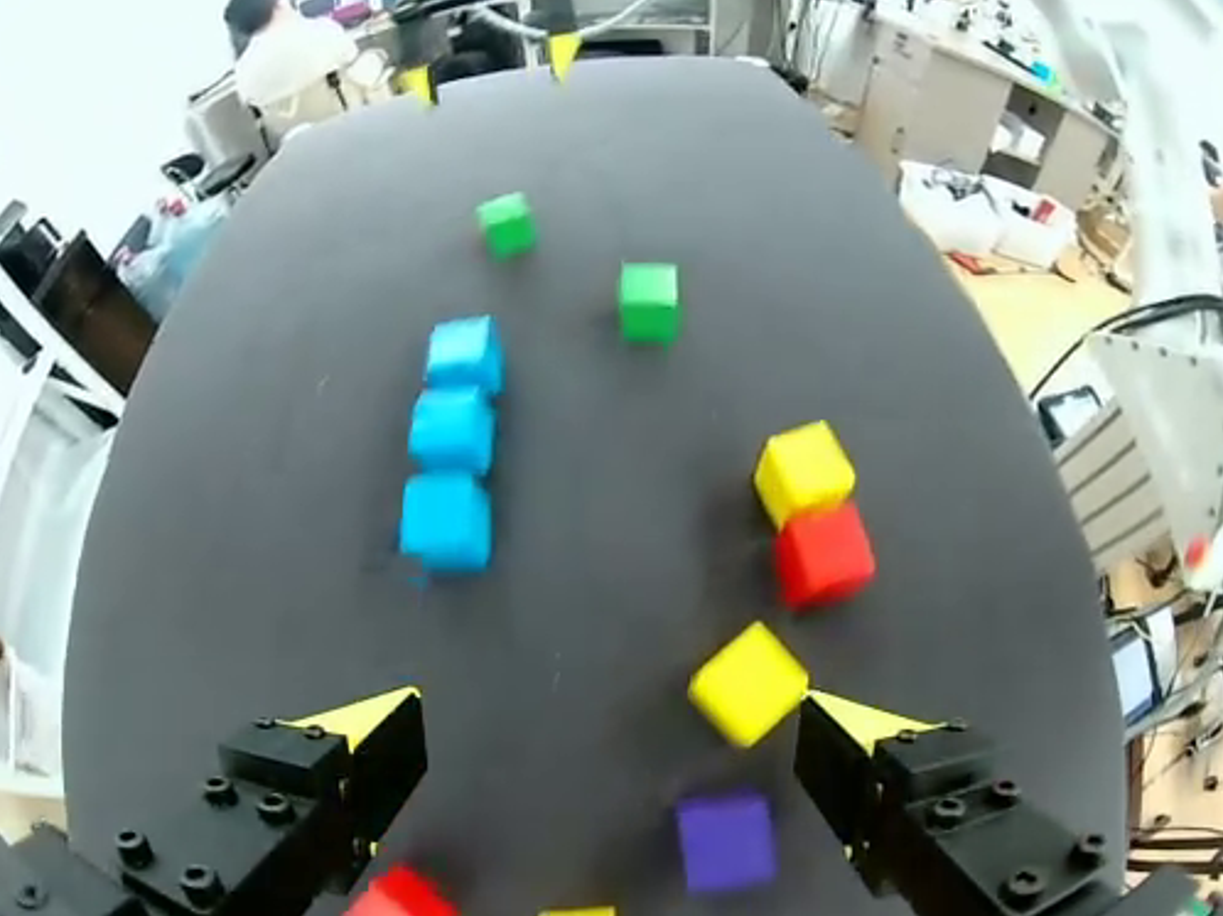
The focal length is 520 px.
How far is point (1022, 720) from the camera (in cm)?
17.4
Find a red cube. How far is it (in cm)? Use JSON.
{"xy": [821, 546], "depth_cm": 18.8}
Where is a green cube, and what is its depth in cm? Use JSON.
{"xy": [647, 291], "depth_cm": 24.8}
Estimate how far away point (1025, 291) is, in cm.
135.7
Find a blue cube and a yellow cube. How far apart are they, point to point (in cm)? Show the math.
Blue cube: at (445, 521), depth ≈ 19.9 cm
Yellow cube: at (750, 683), depth ≈ 16.8 cm
Difference across the image ≈ 12.7 cm
Depth difference = 19.9 − 16.8 = 3.1 cm
Distance = √(difference across the image² + depth difference²) = √(12.7² + 3.1²) = 13.1 cm
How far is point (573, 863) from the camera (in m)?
0.169
